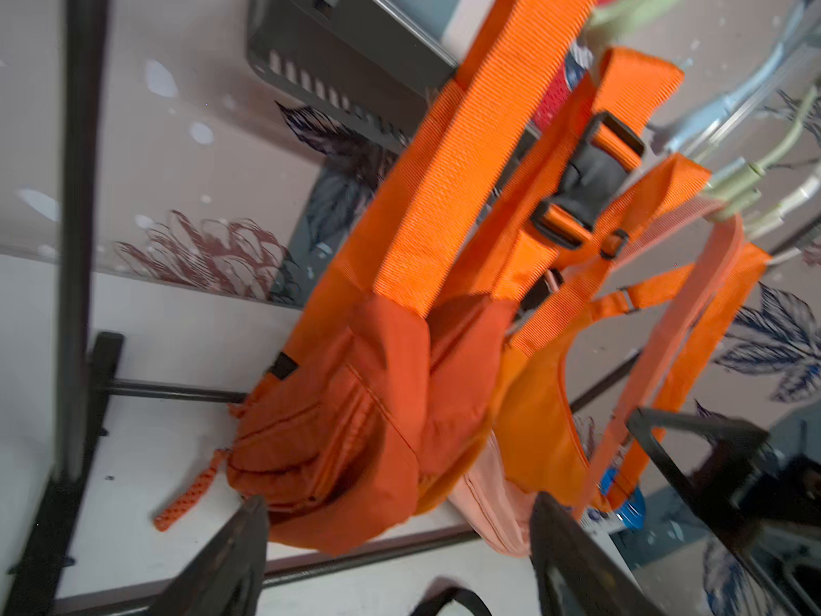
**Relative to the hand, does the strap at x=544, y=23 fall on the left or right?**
right

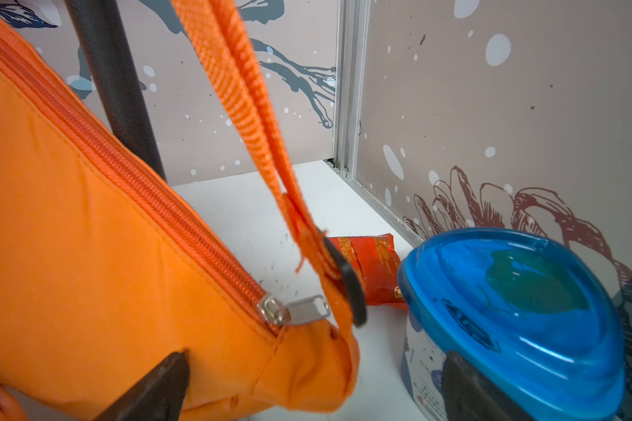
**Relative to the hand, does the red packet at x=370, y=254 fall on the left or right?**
right

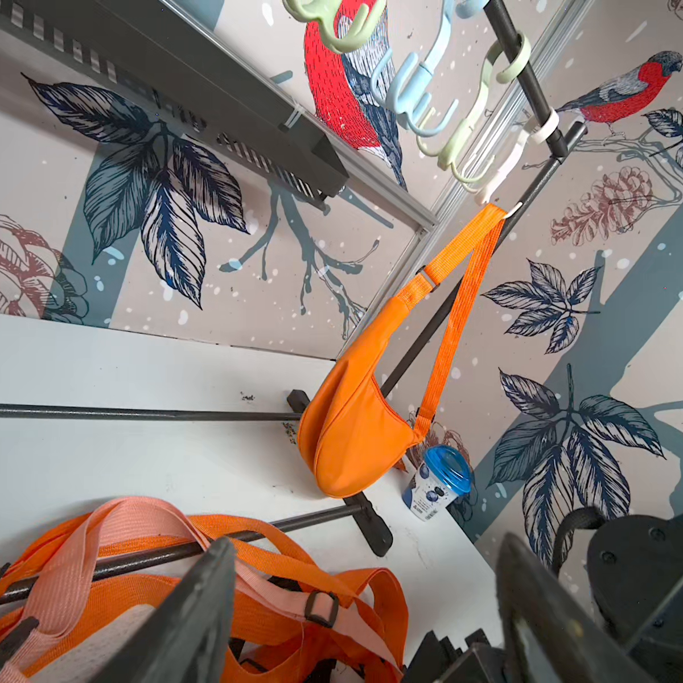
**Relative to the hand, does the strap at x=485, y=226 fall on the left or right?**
right

